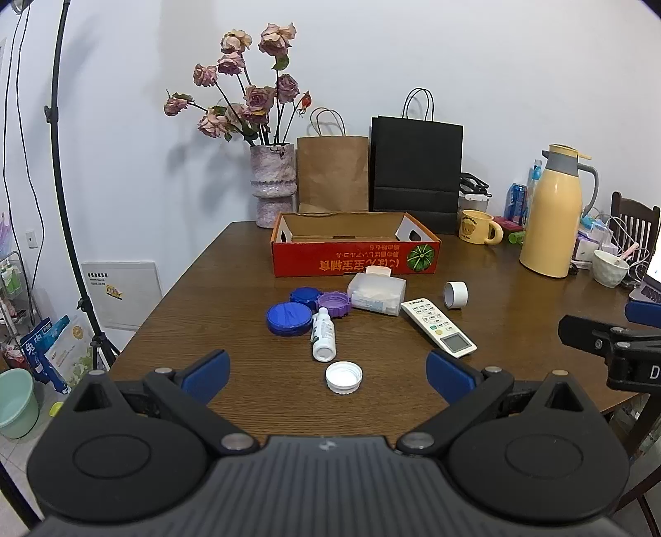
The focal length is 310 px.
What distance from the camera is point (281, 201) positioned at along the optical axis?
2.754 ft

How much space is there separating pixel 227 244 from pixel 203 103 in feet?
1.583

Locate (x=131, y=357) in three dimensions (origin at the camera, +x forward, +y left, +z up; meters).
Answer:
(0.352, 0.274, -0.114)

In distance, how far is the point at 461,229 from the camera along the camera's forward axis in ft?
2.675

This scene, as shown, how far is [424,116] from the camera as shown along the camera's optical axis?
32.34 inches

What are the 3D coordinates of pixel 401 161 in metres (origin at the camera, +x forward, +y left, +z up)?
(0.785, -0.197, 0.312)

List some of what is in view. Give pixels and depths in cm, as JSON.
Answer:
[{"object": "red cardboard box", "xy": [355, 257], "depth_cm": 57.5}, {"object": "larger flat blue lid", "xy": [288, 318], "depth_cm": 42.6}, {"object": "small dark blue lid", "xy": [305, 295], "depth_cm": 48.5}, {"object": "ridged purple lid", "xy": [334, 305], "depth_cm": 45.4}, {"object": "brown wood-grain table", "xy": [231, 289], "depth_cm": 53.9}, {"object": "slim white bottle", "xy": [322, 335], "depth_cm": 37.6}]

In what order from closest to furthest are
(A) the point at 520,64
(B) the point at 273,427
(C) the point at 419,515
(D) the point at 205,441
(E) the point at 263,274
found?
(C) the point at 419,515 → (D) the point at 205,441 → (B) the point at 273,427 → (E) the point at 263,274 → (A) the point at 520,64

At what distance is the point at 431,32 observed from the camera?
692 mm

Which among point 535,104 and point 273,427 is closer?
point 273,427

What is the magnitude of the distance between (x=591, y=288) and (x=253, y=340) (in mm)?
757

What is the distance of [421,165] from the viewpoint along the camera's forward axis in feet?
2.583

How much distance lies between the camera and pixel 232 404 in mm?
302

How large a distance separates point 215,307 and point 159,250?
0.705 meters

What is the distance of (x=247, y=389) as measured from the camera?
324 mm

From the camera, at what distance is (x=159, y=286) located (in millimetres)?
1070

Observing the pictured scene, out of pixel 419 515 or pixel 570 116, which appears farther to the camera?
pixel 570 116

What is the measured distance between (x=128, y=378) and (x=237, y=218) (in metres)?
0.728
